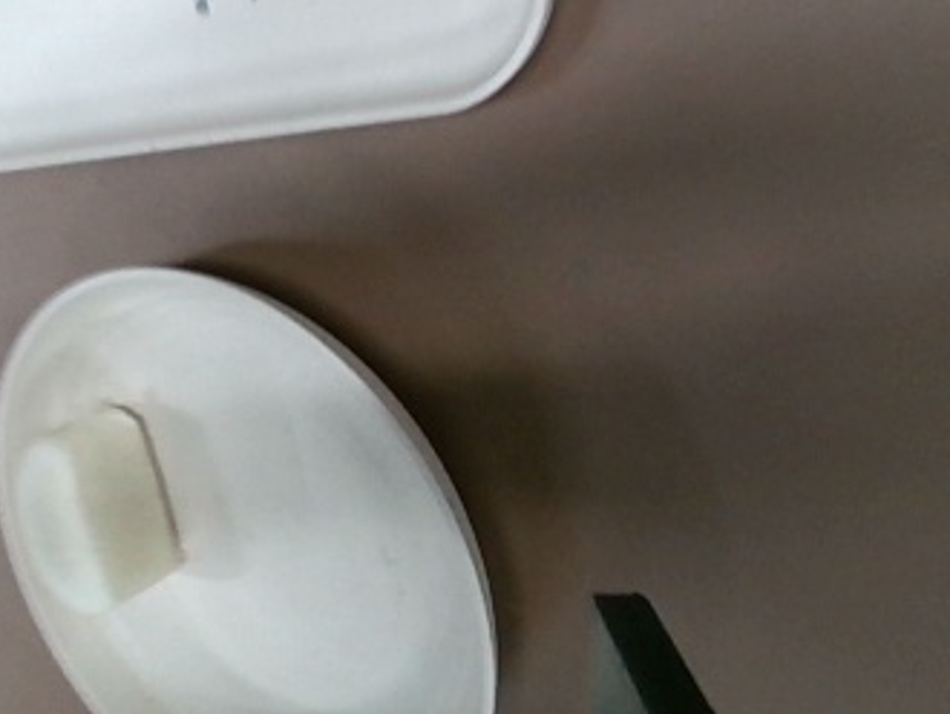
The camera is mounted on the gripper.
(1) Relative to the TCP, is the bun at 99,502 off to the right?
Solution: No.
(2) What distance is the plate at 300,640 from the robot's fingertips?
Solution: 21.7 centimeters.
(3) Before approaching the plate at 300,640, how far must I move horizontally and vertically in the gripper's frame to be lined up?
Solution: 0.1 centimeters right; 10.4 centimeters down.
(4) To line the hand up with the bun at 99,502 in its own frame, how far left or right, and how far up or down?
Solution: 6.4 centimeters left; 5.7 centimeters down.
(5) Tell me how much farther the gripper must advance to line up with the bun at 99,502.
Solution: 19.1 centimeters.
